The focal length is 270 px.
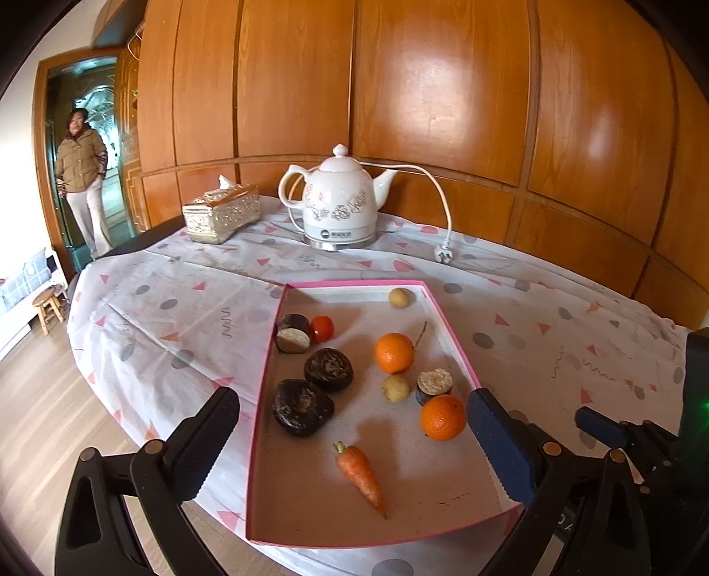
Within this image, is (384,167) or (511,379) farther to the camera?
(384,167)

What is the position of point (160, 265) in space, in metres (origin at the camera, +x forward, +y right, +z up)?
(0.455, -0.394, 0.088)

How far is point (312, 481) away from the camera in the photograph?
17.0 centimetres

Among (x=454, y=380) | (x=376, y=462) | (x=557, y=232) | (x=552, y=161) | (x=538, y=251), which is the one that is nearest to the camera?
(x=376, y=462)

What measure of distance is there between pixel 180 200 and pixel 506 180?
1.10 meters

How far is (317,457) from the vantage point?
18.8cm

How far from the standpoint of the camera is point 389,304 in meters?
0.36

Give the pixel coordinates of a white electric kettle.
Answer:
[338, 199]

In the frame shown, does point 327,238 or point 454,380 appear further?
point 327,238

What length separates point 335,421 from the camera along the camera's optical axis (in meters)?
0.21

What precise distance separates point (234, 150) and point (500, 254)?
2.499 feet

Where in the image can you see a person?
(82, 177)

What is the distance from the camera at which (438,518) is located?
0.14 m

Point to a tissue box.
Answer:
[221,214]

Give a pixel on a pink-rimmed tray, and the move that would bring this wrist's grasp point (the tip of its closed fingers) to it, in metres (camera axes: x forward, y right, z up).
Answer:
(265, 398), offset (0.082, -0.072, -0.042)

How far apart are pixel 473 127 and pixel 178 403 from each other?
25.04 inches

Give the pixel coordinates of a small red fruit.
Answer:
(321, 328)

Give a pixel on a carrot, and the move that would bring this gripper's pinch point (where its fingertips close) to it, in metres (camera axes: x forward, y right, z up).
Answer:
(360, 472), offset (0.034, 0.006, -0.079)

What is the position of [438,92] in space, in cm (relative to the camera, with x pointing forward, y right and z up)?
(39.4, 17.1, 42.8)

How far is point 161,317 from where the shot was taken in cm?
32.1

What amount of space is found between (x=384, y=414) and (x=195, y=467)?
0.590 ft

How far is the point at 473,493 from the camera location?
15.8 cm

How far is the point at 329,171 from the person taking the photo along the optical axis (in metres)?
0.45
